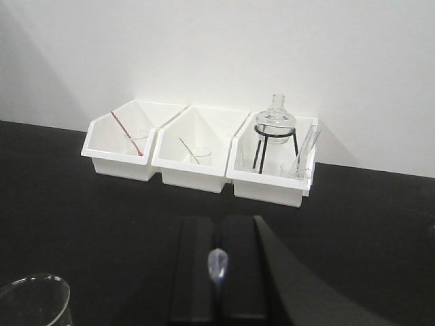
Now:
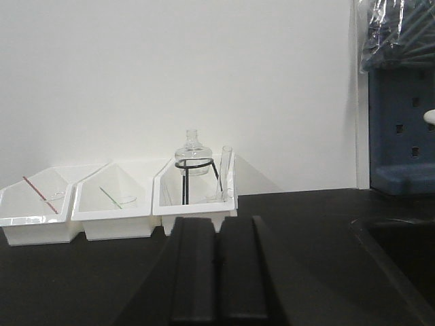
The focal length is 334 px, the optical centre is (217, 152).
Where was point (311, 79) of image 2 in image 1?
[433, 50]
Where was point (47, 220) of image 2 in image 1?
[130, 160]
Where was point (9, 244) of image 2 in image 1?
[96, 171]
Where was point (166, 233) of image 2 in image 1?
[236, 194]
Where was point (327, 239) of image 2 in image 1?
[402, 242]
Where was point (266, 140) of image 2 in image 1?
[358, 111]
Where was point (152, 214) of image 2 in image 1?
[225, 176]
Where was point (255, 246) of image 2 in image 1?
on the gripper
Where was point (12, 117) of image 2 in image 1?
[104, 45]
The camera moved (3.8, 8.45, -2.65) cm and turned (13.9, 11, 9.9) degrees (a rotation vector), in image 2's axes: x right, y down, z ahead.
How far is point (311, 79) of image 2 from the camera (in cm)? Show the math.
In image 1: (433, 50)
Lens distortion: small
Corrected for the turn = (433, 50) rotated by (-13.9, -11, -9.9) degrees = (332, 114)
Parallax in y = 114 − 79 = 35 px
Pixels from centre = 114 − 152 = -38 px
Depth = (focal length × move down − pixels from centre × move ahead) / parallax = (334 × 8.45 − (-38) × (-2.65)) / 35 = (2822.3 − 100.7) / 35 = 2721.6 / 35 = 77.8 cm
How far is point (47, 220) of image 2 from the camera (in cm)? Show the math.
In image 1: (130, 160)
Lens distortion: small
Corrected for the turn = (130, 160) rotated by (-13.9, -11, -9.9) degrees = (62, 270)
Parallax in y = 270 − 220 = 50 px
Pixels from centre = 270 − 152 = 118 px
Depth = (focal length × move down − pixels from centre × move ahead) / parallax = (334 × 8.45 − 118 × (-2.65)) / 50 = (2822.3 − (-312.7)) / 50 = 3135 / 50 = 62.7 cm
